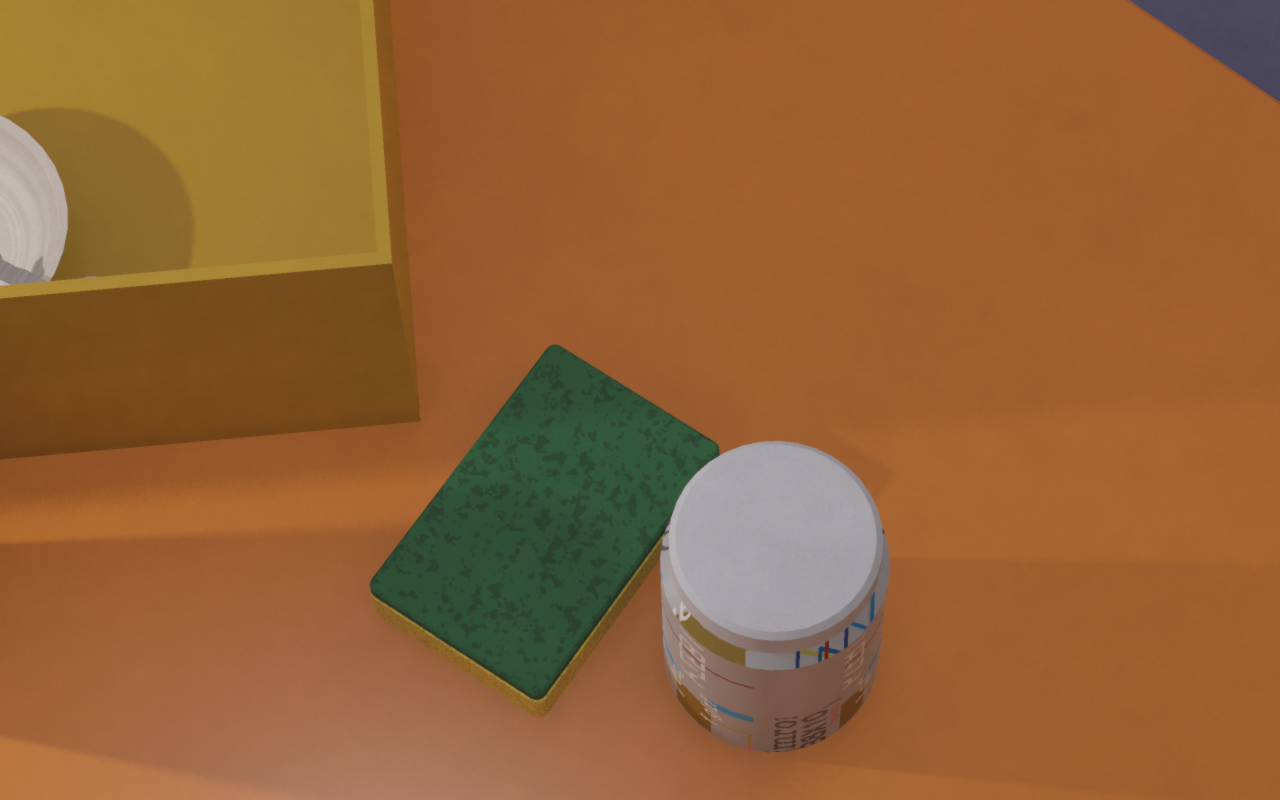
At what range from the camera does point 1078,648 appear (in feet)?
3.926

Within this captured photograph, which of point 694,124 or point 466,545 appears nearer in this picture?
point 466,545

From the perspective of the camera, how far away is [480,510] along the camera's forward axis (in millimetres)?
1193

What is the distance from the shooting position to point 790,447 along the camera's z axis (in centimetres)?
111.5

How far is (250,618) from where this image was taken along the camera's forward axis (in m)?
1.206

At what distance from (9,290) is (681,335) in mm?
237

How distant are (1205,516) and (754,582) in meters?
0.191

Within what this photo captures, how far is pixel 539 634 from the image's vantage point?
1.176 metres

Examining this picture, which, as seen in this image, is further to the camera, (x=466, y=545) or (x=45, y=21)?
(x=45, y=21)

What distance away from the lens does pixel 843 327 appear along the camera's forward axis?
1244 millimetres

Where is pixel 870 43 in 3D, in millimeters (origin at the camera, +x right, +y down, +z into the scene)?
(79, -123, 1286)

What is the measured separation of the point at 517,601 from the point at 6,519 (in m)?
0.175

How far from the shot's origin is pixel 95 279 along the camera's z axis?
112.2 cm

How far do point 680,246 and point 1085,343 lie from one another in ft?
0.456

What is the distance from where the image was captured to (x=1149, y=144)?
1269 mm

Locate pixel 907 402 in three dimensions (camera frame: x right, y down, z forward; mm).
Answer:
(88, 1, 1232)
